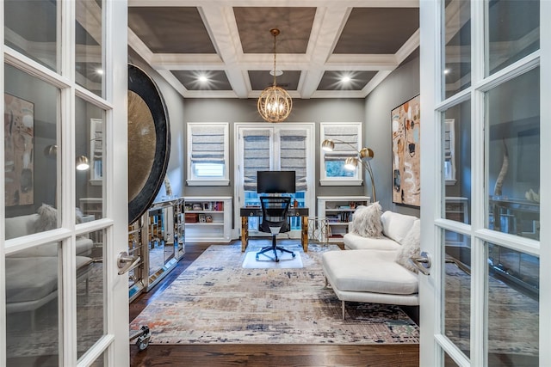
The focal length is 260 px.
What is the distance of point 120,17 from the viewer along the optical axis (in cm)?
91

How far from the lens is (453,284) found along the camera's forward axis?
824mm

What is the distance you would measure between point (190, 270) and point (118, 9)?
3.26m

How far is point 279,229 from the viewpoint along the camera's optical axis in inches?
161

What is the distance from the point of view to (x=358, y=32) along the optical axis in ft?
10.4

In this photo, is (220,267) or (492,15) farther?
(220,267)

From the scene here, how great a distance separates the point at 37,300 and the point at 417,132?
3641 millimetres

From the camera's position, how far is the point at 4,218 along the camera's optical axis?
500 mm

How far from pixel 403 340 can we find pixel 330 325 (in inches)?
21.4

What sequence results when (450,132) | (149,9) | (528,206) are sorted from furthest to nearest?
(149,9) > (450,132) > (528,206)

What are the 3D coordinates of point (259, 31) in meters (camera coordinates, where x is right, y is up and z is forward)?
(-0.19, 1.84, 3.15)

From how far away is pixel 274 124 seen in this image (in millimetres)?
5355

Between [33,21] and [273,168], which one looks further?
[273,168]

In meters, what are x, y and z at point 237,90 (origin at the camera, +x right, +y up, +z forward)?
(-0.71, 1.73, 4.87)

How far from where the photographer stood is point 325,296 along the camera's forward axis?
2.71 metres

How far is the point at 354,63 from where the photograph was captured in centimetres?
379

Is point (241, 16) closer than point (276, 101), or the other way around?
point (241, 16)

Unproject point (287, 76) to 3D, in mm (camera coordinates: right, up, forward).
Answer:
(200, 1835, 4496)

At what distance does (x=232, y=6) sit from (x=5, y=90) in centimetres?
253

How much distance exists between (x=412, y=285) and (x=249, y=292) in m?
1.60

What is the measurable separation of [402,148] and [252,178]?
2.86 metres

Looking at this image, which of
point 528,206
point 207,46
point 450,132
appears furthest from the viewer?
point 207,46

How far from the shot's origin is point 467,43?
2.44 feet
